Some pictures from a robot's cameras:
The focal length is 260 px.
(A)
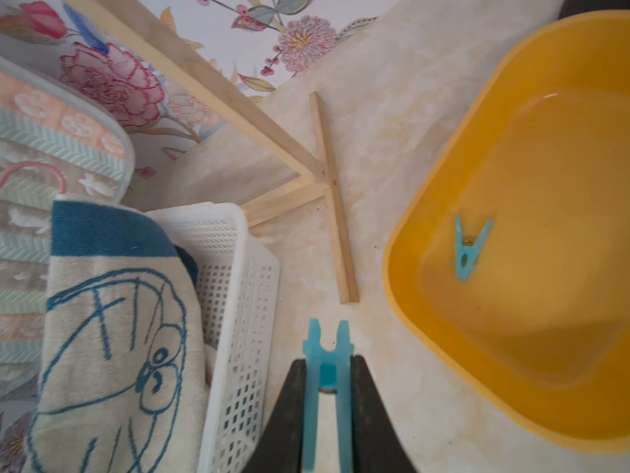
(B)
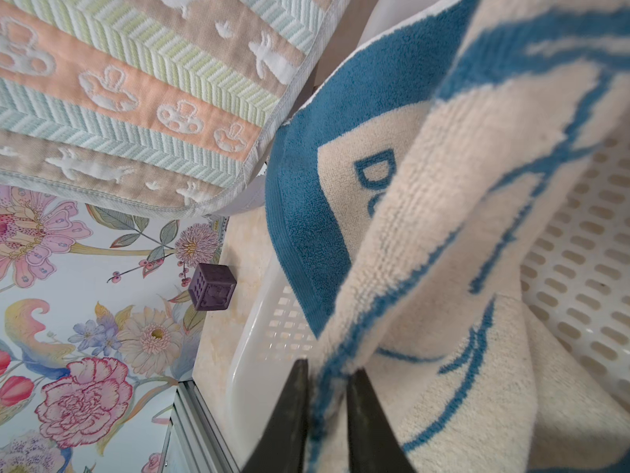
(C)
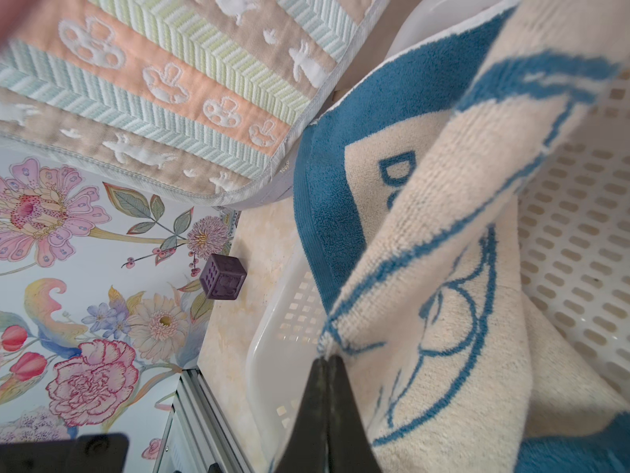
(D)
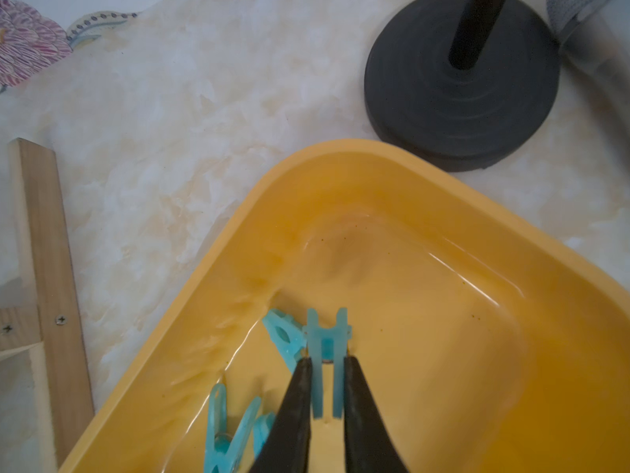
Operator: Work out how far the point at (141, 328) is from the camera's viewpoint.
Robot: about 7.4 in
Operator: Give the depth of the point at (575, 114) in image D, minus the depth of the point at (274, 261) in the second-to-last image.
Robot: -11.6 in
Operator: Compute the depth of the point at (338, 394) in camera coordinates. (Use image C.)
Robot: about 3.0 in
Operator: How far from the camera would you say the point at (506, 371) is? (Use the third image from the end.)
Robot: about 5.5 in
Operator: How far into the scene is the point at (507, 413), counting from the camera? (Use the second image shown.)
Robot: about 5.4 in
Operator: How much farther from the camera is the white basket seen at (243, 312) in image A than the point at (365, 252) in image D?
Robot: 4.1 in
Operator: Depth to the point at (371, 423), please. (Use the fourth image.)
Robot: about 2.6 in
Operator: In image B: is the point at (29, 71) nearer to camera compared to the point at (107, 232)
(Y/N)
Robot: Y
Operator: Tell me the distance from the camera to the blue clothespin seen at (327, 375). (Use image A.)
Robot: about 3.8 in
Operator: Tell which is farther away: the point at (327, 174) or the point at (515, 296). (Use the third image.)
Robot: the point at (327, 174)
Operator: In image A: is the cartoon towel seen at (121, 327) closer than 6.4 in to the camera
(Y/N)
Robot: N
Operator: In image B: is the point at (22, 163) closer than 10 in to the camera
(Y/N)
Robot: Y
